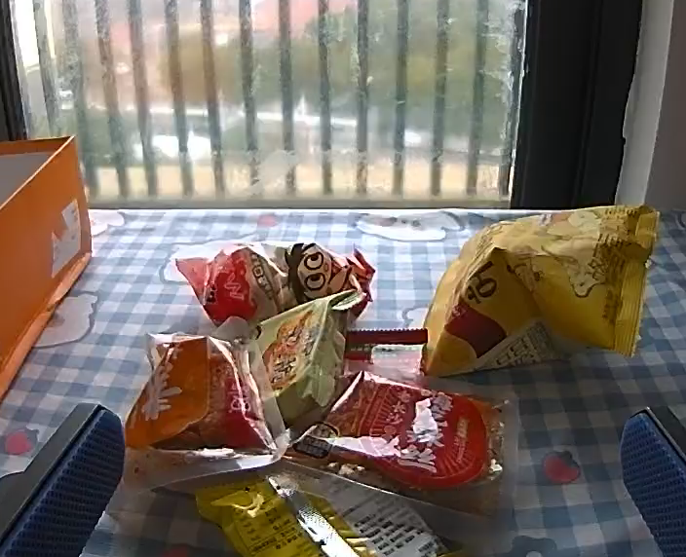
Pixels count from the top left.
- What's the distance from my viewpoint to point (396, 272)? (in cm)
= 50.3
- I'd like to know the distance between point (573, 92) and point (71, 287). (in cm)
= 60.0
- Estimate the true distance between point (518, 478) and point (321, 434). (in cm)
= 11.4
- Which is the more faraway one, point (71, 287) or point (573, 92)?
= point (573, 92)
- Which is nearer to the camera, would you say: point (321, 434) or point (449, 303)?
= point (321, 434)
